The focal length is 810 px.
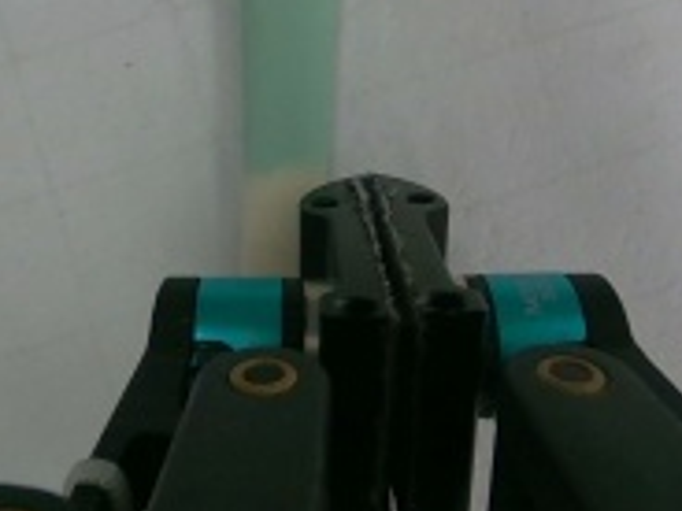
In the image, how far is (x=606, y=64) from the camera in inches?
4.65

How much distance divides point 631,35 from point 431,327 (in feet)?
0.228

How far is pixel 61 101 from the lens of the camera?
0.110m

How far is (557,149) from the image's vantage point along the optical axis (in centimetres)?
11.7

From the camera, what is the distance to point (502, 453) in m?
0.071

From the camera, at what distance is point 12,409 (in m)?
0.108

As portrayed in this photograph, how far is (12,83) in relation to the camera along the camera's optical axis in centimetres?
10.9

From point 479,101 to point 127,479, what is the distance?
0.075 metres

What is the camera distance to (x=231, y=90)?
11.3 centimetres

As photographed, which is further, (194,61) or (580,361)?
(194,61)

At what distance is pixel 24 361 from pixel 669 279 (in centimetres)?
9.1

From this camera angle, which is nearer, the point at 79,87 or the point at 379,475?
the point at 379,475

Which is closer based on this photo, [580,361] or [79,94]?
[580,361]

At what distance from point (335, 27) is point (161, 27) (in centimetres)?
2.5

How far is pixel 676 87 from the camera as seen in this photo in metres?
0.119

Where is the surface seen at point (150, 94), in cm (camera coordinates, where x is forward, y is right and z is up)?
(11.1, -2.7, 2.3)

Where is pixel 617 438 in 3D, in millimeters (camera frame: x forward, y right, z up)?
(63, 21, -14)

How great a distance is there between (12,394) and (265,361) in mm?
57

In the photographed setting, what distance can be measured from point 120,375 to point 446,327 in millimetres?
56

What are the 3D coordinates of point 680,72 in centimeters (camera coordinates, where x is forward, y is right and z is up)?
(11.9, 4.9, 2.7)

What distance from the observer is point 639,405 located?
0.217 ft
